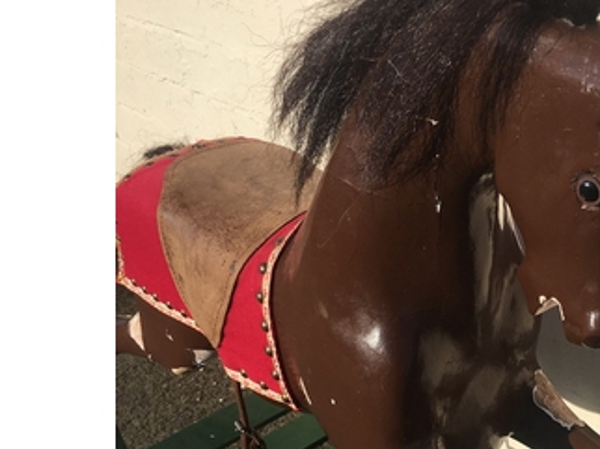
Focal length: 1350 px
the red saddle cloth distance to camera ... 1.36 m
